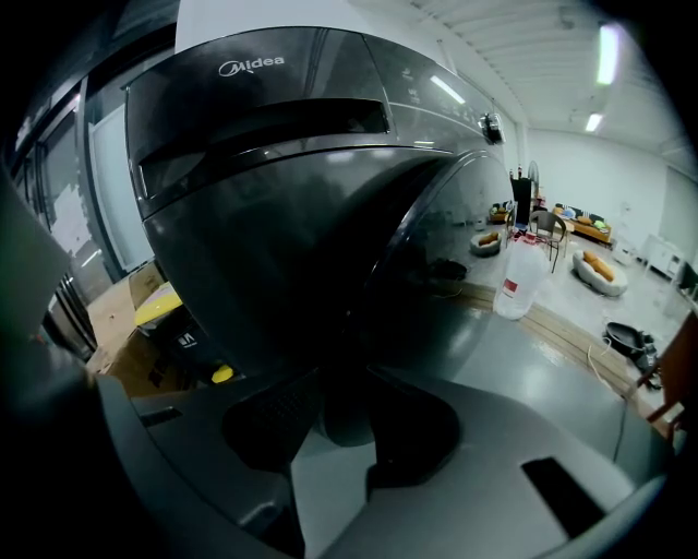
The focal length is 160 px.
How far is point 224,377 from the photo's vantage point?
66.0 cm
